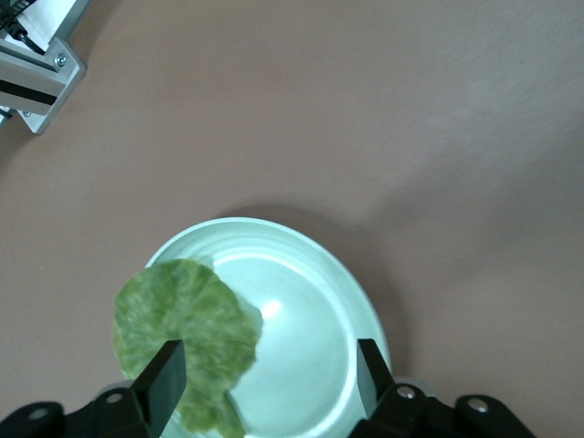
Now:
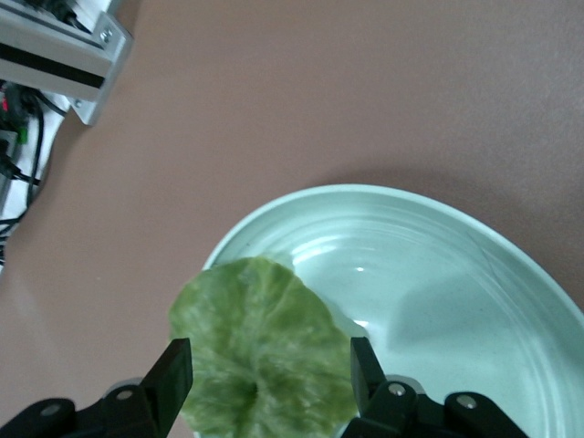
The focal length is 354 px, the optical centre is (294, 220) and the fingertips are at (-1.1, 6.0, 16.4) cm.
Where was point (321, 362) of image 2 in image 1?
[228, 333]
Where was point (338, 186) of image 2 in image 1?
[245, 218]
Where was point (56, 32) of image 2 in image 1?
[10, 56]
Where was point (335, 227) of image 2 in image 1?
[243, 242]
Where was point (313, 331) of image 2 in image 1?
[224, 312]
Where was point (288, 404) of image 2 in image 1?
[205, 361]
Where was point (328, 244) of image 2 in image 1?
[239, 252]
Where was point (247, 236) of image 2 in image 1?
[180, 245]
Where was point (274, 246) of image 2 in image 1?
[200, 252]
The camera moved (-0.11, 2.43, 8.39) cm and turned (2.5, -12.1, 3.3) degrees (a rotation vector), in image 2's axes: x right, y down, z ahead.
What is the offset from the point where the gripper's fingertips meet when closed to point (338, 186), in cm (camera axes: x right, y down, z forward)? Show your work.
Same point in image 1: (245, 218)
Lens distortion: small
Corrected for the turn = (245, 218) rotated by (-2.5, 12.1, -3.3) degrees = (320, 234)
Parallax in y = 234 − 186 = 48 px
Pixels from centre = 234 − 220 = 14 px
Depth = (focal length × move down − pixels from centre × move ahead) ÷ parallax = (354 × 2.43 − 14 × 8.39) ÷ 48 = (860.22 − 117.46) ÷ 48 = 742.76 ÷ 48 = 15.5 cm
Right of the camera = (x − centre x) × depth ÷ focal length = (338 − 294) × 15.5 ÷ 354 = 1.9 cm
Down from the camera = (y − centre y) × depth ÷ focal length = (186 − 220) × 15.5 ÷ 354 = -1.5 cm
From the fingertips = (right, down, depth) − fingertips = (1.9, -1.5, 15.5) − (-1.1, 6.0, 16.4) = (3.0, -7.5, -0.9) cm
Would closing now pinch that exact spot? no
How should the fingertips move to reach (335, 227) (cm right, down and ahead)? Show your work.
Same point in image 1: (243, 242)
Lens distortion: small
Corrected for the turn = (243, 242) rotated by (-2.5, 12.1, -3.3) degrees = (320, 258)
Parallax in y = 258 − 227 = 31 px
Pixels from centre = 258 − 220 = 38 px
Depth = (focal length × move down − pixels from centre × move ahead) ÷ parallax = (354 × 2.43 − 38 × 8.39) ÷ 31 = (860.22 − 318.82) ÷ 31 = 541.4 ÷ 31 = 17.5 cm
Right of the camera = (x − centre x) × depth ÷ focal length = (335 − 294) × 17.5 ÷ 354 = 2.0 cm
Down from the camera = (y − centre y) × depth ÷ focal length = (227 − 220) × 17.5 ÷ 354 = 0.3 cm
From the fingertips = (right, down, depth) − fingertips = (2.0, 0.3, 17.5) − (-1.1, 6.0, 16.4) = (3.1, -5.7, 1.1) cm
Would closing now pinch that exact spot? no
